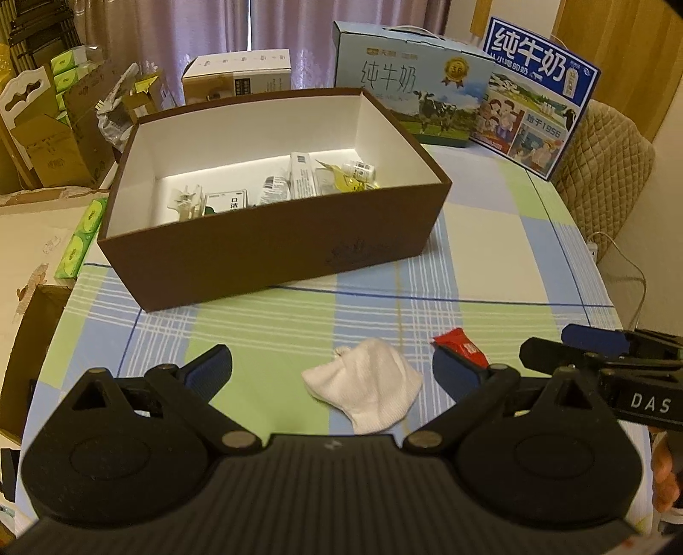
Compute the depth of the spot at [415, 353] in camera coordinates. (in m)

About 0.311 meters.

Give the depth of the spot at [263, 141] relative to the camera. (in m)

0.454 meters, roughly.

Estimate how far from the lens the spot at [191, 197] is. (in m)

About 0.359 meters.

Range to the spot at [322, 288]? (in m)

The depth is 0.352 meters.

